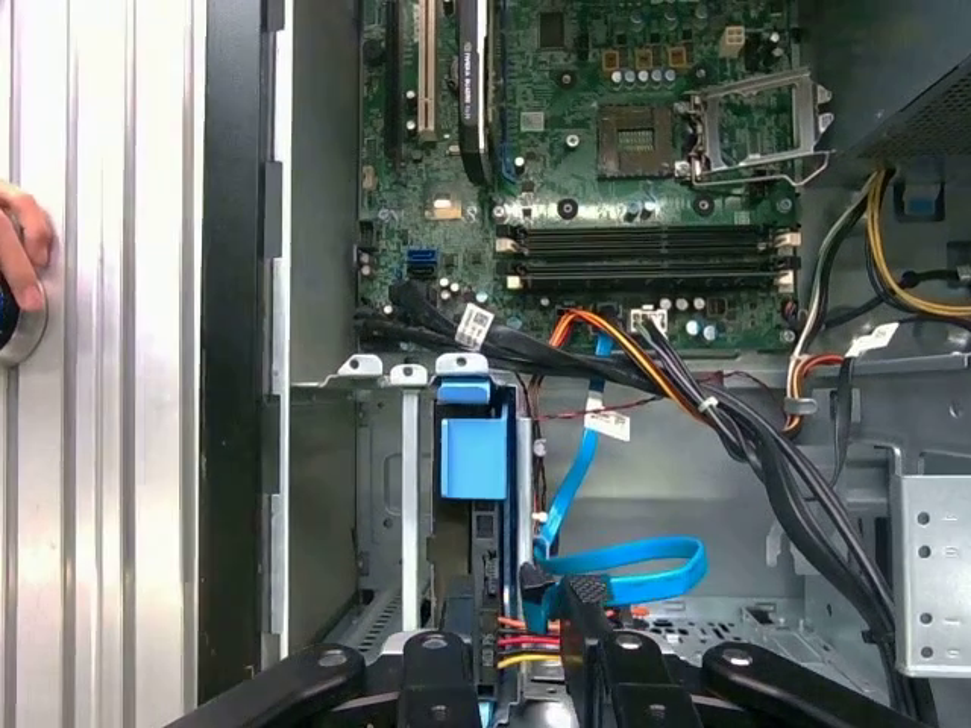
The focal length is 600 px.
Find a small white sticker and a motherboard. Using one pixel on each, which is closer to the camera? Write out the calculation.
Small white sticker: pixel (477, 319), depth ≈ 26.8 cm
Motherboard: pixel (565, 152), depth ≈ 34.0 cm
Depths: 26.8 < 34.0
Closer: small white sticker
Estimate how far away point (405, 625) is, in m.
0.199
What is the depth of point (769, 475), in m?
0.245
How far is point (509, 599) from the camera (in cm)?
20.2
